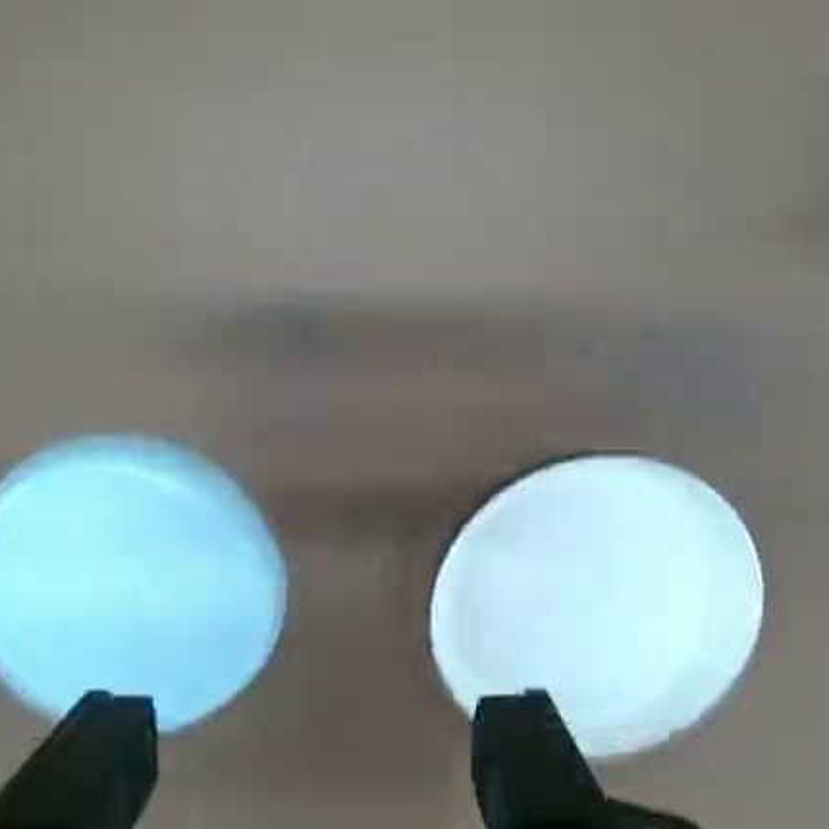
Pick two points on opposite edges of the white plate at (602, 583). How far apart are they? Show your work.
True span: about 18.6 cm
Opposite edges: (451, 544), (749, 655)
Span in pixels = sqrt((749 - 451)^2 + (655 - 544)^2) = 318 px
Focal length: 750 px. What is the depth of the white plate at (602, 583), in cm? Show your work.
Distance from the camera = focal length * true span / span in pixels = 750 * 18.6 / 318 = 43.9 cm
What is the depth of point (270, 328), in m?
0.393
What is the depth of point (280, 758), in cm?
46.8
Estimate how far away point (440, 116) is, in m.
0.364
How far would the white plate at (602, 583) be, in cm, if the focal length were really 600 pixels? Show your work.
Distance from the camera = focal length * true span / span in pixels = 600 * 18.6 / 318 = 35.1 cm
